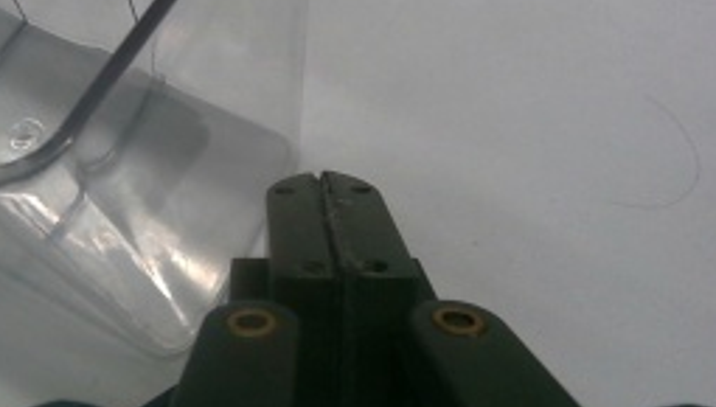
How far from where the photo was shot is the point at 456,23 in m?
0.171

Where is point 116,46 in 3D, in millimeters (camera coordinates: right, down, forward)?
(-65, -42, 156)

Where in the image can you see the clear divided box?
[21, 108]

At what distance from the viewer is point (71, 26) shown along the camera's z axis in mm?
157

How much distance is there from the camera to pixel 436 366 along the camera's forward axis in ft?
0.217

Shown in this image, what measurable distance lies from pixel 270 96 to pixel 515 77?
6.4 centimetres

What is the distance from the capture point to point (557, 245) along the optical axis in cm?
14.7

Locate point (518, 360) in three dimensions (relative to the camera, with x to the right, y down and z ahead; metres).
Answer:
(0.016, 0.016, 0.068)

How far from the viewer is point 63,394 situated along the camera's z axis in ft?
0.389

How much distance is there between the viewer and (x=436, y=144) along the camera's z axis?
0.506 feet

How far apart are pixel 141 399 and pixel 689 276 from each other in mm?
121

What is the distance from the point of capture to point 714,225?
0.504ft

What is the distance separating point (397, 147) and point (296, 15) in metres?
0.048

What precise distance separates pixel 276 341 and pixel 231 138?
8.7 centimetres

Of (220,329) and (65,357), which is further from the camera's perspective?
(65,357)

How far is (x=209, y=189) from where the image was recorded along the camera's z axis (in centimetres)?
13.7

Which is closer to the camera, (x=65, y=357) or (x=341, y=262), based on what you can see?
(x=341, y=262)

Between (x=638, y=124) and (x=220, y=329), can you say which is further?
(x=638, y=124)
